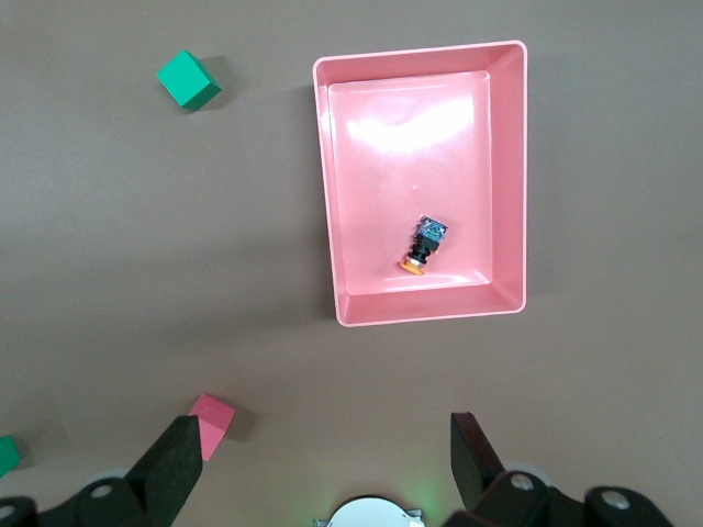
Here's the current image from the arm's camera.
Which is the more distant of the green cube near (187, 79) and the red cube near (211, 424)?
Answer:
the red cube
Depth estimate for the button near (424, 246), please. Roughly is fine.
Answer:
59 cm
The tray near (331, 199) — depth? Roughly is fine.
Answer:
54 cm
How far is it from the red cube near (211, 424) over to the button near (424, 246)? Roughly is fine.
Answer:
41 cm
